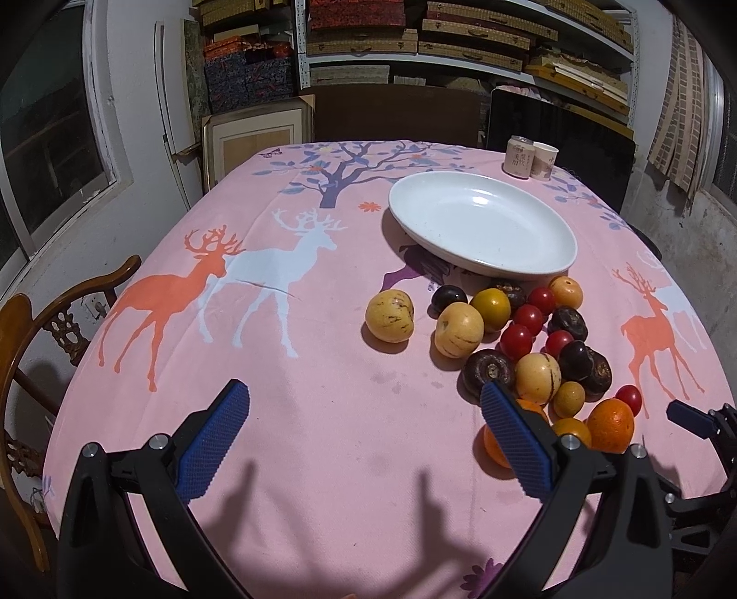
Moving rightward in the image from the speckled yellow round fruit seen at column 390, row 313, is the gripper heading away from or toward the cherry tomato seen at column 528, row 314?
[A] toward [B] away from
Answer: [A]
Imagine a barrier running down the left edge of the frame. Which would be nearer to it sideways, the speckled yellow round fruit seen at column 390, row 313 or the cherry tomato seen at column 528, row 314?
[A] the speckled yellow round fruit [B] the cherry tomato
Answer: [A]
